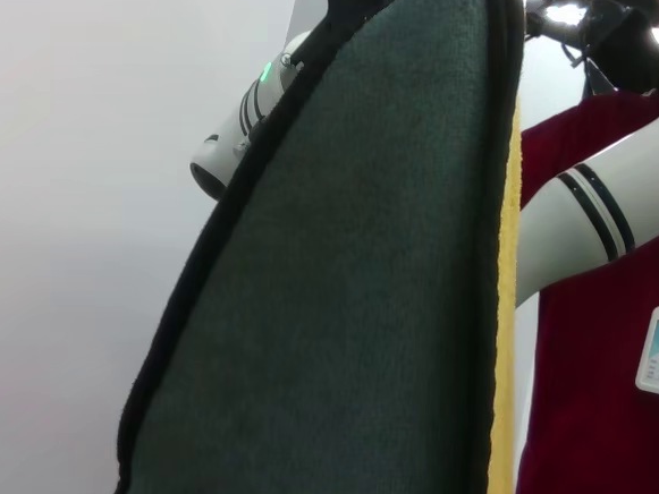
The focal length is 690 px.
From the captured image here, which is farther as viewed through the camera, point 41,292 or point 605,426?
point 605,426

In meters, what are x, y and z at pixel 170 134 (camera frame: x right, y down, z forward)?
(-0.170, -0.121, 0.745)

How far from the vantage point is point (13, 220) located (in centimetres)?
69.5

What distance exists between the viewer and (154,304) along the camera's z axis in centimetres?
73.0

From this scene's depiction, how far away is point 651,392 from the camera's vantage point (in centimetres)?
84.4

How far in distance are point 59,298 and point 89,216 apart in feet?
0.287

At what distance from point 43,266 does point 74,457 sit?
0.632 ft

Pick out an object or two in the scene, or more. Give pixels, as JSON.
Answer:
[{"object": "towel", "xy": [352, 311]}]

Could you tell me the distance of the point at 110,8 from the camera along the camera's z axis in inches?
28.86

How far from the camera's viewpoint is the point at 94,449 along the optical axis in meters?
0.703

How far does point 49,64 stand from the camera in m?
0.713

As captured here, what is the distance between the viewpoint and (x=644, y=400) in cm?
84.8

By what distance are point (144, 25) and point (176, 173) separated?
0.161 m

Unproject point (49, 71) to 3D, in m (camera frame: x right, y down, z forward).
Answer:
(-0.286, -0.179, 0.712)

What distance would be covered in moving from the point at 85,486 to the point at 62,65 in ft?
1.405

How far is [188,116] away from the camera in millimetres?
752

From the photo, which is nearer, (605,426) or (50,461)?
(50,461)
